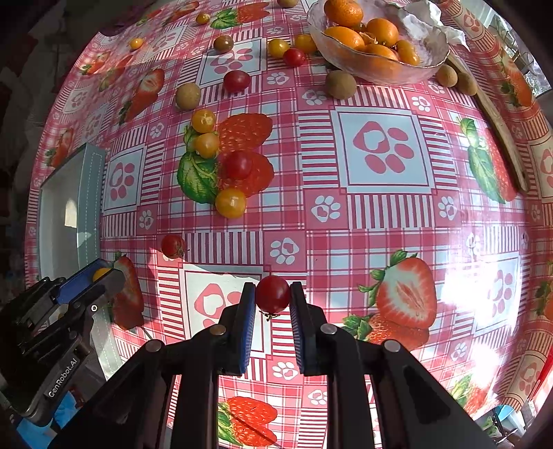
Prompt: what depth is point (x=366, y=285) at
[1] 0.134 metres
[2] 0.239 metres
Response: 1

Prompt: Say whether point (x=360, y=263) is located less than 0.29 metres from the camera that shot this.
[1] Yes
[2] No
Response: 1

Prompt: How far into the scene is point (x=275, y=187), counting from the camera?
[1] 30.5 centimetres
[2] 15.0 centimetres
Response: 2

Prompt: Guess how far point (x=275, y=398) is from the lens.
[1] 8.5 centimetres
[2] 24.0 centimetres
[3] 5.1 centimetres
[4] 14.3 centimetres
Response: 4

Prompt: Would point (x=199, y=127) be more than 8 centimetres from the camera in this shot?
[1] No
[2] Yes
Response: 2

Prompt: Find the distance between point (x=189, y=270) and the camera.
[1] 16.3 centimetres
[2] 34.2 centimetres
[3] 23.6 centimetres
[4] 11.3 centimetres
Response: 1

